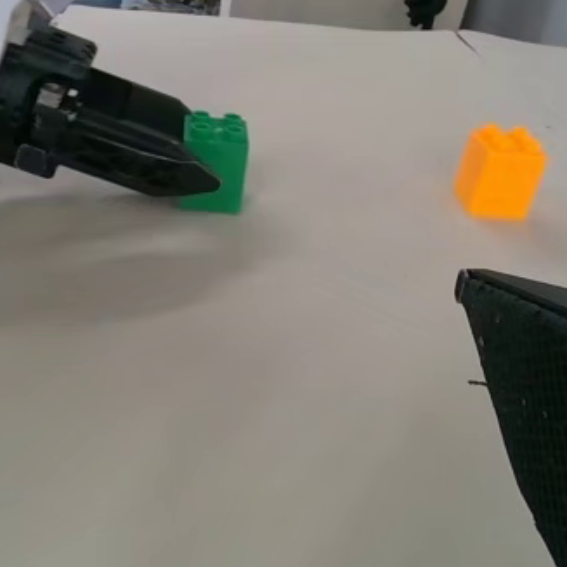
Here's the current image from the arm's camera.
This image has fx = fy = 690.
1. Horizontal direction for moving the green cube at (217, 143) to the orange cube at (503, 169)? (left/right)
right
2. Suppose the fingers open to 99 mm. Is the orange cube at (503, 169) too wide to slip between them?
nope
